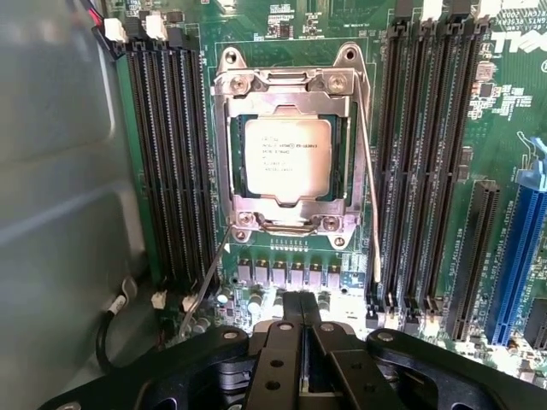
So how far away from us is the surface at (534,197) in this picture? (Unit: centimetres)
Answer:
It's roughly 15.2 cm from the lens.
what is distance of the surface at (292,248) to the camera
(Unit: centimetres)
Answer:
About 19.5 cm.
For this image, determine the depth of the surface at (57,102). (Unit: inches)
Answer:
The surface at (57,102) sits about 5.7 in away.
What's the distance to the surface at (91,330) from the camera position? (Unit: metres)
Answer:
Around 0.178 m.
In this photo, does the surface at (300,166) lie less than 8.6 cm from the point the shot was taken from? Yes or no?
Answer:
No.
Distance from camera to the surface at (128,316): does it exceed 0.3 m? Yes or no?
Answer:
No.
